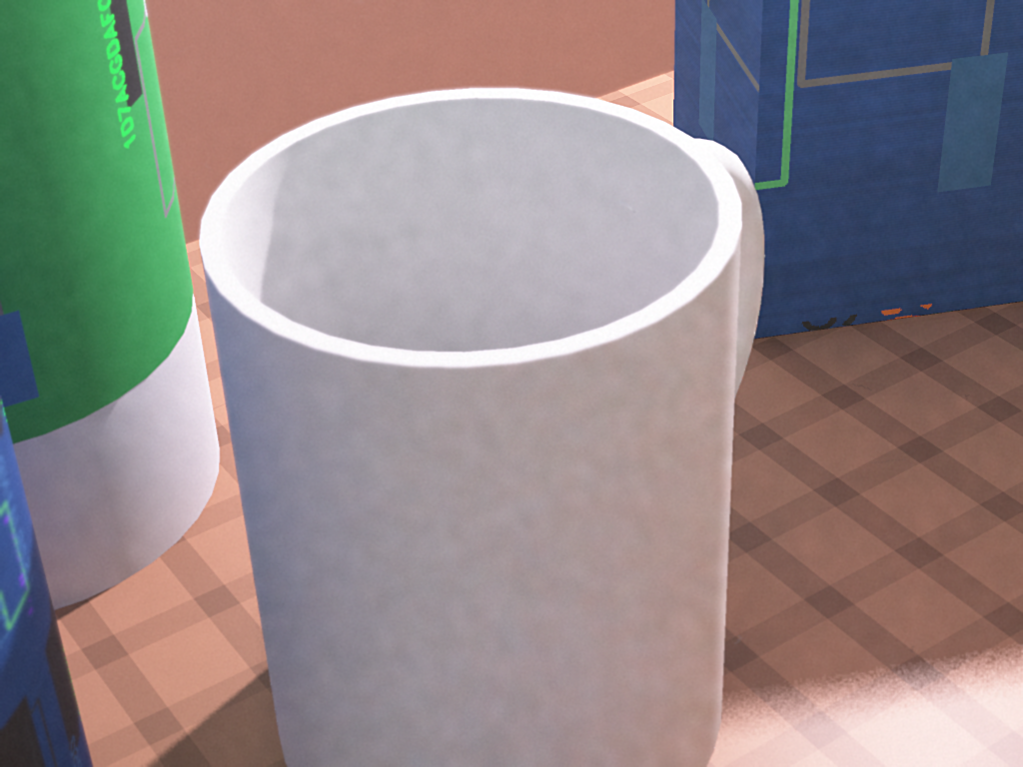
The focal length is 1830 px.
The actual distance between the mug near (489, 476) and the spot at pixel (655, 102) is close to 28 cm.
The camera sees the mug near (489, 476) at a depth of 24 cm.
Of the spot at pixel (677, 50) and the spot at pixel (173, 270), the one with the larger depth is the spot at pixel (677, 50).
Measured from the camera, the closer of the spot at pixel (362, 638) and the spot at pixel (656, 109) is the spot at pixel (362, 638).
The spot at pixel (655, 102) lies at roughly 51 cm from the camera.
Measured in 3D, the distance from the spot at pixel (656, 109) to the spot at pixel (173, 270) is 20 cm.
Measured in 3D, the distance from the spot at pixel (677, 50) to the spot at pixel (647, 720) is 20 cm.
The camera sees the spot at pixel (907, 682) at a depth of 32 cm.
